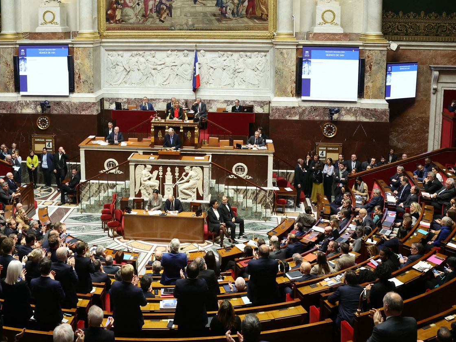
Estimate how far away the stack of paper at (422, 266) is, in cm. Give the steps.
Opposite edges: (412, 267), (432, 266)
Actual size ≈ 30.0 cm
Size in pixels = √((432 − 412)² + (267 − 266)²) = 20 px
Focal length ≈ 650 px
Distance from the camera = focal length × actual size / size in pixels = 650 × 30.0 / 20 = 975.0 cm
